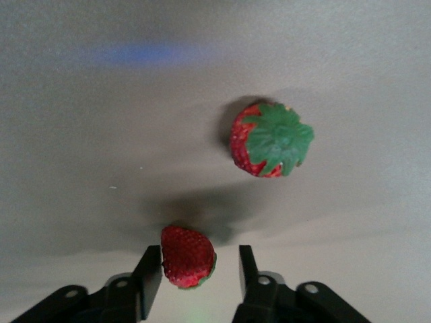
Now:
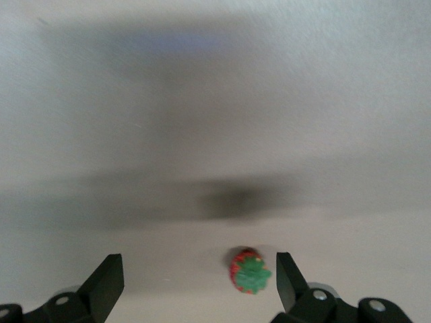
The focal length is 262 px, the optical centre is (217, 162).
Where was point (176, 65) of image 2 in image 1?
out of view
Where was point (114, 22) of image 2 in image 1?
out of view
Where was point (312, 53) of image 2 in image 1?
out of view
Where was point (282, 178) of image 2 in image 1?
out of view
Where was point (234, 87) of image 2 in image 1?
out of view
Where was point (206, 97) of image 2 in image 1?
out of view
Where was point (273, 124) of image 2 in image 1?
out of view
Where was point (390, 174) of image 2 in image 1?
out of view
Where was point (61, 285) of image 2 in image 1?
out of view
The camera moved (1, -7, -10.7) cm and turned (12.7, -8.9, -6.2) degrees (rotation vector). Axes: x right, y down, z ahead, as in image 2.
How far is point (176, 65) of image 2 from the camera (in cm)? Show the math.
Same point in image 1: out of view, so can't triangulate
Depth by eye ≈ 15.4 cm
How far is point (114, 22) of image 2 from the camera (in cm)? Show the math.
Same point in image 1: out of view, so can't triangulate
Depth by eye ≈ 14.5 cm
